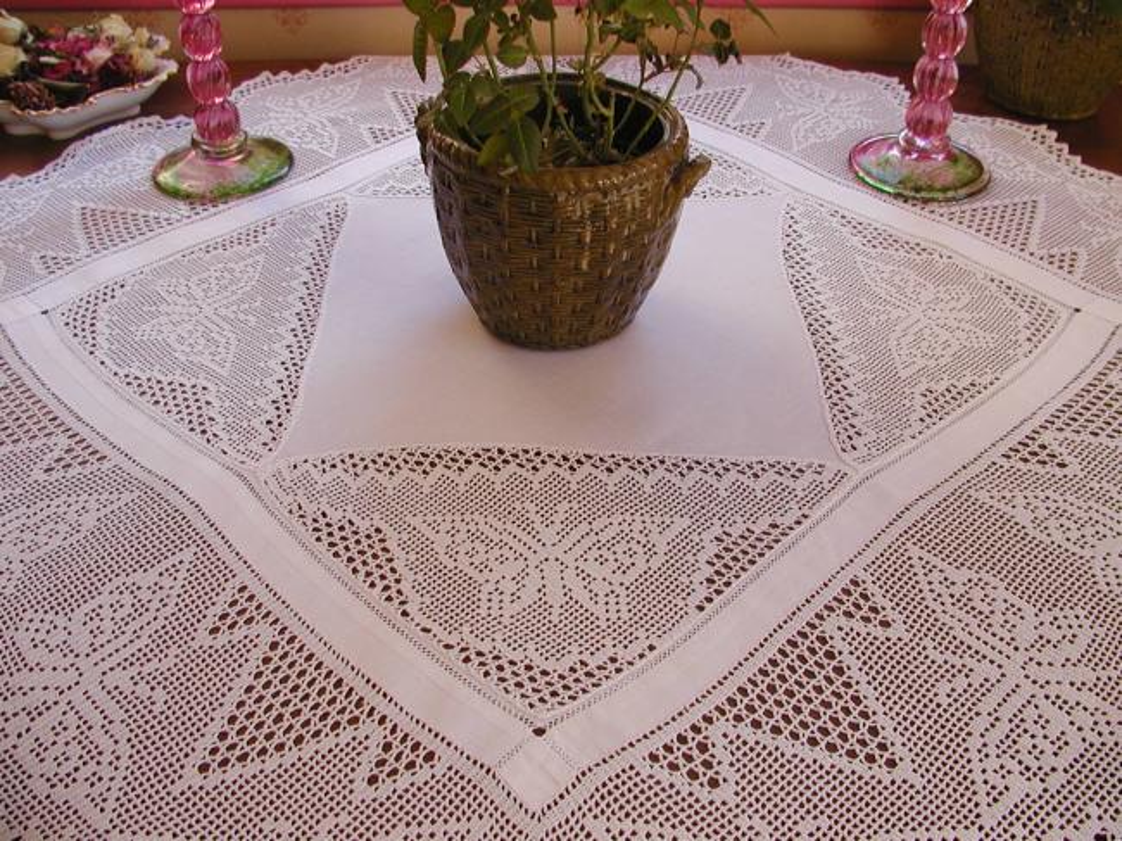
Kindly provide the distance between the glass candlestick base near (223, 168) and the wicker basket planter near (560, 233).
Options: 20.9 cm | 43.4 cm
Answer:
43.4 cm
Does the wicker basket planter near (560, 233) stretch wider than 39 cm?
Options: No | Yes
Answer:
No
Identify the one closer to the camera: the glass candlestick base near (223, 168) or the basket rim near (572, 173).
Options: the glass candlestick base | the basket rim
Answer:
the basket rim
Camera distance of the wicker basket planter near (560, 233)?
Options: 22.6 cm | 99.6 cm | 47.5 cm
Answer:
99.6 cm
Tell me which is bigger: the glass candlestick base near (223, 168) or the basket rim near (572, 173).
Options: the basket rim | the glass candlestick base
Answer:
the basket rim
